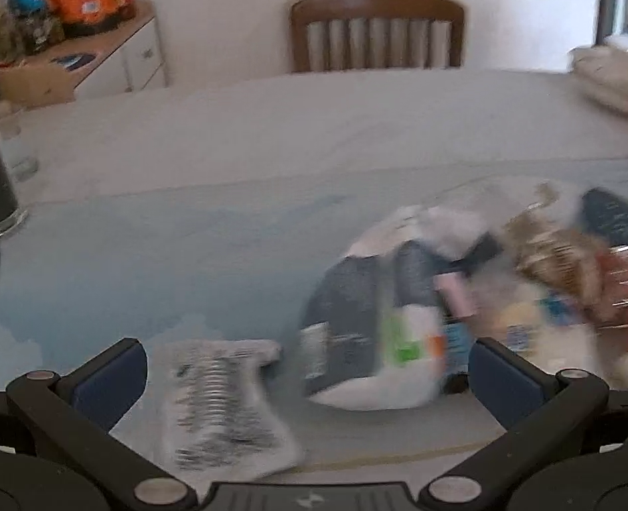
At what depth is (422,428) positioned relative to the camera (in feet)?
0.842

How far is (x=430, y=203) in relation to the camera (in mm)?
428

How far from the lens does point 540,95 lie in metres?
0.623

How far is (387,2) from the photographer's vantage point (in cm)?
115.5

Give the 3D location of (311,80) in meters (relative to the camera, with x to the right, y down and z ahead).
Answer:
(-0.003, -0.248, 0.684)

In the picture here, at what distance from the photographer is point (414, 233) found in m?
0.277

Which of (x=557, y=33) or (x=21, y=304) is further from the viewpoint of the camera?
(x=557, y=33)

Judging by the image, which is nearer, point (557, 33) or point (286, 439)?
point (286, 439)

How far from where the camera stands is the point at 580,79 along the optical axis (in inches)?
23.14

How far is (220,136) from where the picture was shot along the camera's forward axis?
0.558 meters

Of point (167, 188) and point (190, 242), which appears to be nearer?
point (190, 242)

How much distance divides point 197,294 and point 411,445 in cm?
18.6

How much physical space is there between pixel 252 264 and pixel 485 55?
48.62 inches

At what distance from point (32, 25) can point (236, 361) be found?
1.040 m

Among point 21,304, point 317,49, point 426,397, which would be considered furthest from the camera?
point 317,49

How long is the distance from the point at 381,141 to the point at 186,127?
24.0cm

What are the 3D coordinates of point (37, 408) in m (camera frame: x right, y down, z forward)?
(-0.050, 0.029, 0.079)

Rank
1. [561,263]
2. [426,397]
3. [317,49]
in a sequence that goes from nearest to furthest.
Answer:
1. [426,397]
2. [561,263]
3. [317,49]

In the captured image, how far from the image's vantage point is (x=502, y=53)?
131.4 cm

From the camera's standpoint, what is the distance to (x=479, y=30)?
127.1cm

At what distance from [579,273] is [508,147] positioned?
0.253 meters

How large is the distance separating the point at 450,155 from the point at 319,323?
0.288 metres

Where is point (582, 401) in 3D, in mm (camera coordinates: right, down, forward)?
(50, 28, 82)
